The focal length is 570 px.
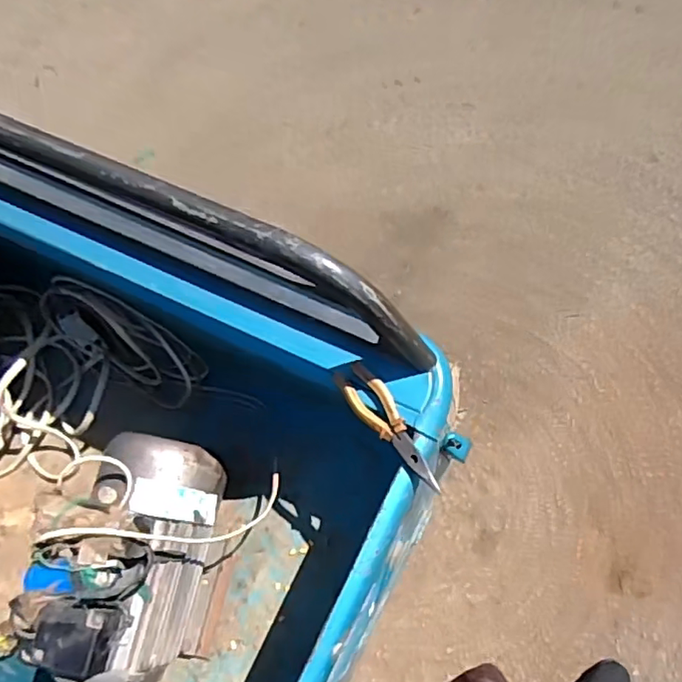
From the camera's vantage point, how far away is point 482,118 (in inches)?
53.96

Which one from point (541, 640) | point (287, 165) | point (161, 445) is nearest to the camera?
point (161, 445)

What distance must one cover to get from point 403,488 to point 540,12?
3.955ft

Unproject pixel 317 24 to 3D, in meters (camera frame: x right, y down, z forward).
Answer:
(-0.023, -0.696, 1.495)

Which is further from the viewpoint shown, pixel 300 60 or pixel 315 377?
pixel 300 60

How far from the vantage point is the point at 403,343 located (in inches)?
25.06

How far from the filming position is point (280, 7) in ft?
4.985

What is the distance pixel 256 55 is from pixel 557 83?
0.701 m

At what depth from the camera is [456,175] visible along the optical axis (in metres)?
1.365

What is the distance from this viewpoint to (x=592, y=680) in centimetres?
94.1

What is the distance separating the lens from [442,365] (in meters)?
0.692

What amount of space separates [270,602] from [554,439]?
65.5 centimetres

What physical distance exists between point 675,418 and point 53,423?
114.8 cm

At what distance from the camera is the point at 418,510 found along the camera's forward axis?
2.564 feet

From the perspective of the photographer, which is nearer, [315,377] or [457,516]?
[315,377]

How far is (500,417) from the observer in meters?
1.181

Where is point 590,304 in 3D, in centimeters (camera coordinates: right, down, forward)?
(54.8, -7.7, 119.1)

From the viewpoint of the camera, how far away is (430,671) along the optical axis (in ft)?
3.479

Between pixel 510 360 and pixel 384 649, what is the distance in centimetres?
67.3

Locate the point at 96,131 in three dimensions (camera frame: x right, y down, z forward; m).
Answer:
(-0.545, -0.466, 1.626)

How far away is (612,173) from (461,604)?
985 mm

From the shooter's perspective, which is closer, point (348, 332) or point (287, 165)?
point (348, 332)

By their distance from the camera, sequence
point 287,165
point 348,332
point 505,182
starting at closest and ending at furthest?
point 348,332 → point 505,182 → point 287,165
